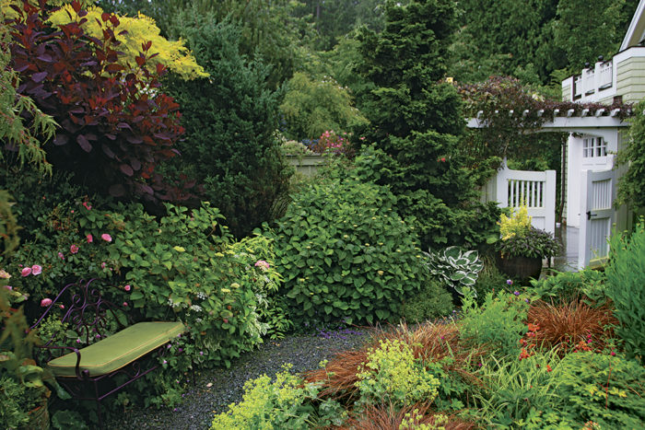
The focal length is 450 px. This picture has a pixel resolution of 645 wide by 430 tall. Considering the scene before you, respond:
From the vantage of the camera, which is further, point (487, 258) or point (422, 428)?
point (487, 258)

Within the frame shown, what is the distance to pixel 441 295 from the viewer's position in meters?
4.80

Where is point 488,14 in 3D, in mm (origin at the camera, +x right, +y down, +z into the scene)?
(7851, -9482, 21109)

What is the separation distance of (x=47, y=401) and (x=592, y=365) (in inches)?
116

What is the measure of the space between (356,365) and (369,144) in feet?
12.8

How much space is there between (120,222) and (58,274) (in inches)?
21.1

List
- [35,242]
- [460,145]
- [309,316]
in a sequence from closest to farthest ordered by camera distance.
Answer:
[35,242] < [309,316] < [460,145]

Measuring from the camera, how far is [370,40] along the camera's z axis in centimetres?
597

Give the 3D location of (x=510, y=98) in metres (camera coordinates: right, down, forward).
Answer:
(3.19, -1.99, 7.62)

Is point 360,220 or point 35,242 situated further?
point 360,220

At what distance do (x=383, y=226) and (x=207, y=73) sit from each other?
8.12ft

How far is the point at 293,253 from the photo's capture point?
4.49 m

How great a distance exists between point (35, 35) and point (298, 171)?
4186 millimetres

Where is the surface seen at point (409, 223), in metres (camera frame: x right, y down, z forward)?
(1.01, 0.10, 5.20)

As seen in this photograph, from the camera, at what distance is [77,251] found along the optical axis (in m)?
2.92

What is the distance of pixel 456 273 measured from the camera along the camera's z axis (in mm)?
5254

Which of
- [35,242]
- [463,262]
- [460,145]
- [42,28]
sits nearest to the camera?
[35,242]

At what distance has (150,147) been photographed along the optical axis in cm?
341

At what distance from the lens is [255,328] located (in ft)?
12.1

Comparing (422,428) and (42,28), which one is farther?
(42,28)

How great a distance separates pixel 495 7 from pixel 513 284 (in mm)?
19453

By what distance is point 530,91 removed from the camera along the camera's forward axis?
27.2 feet

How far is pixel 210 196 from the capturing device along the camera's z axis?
487 centimetres
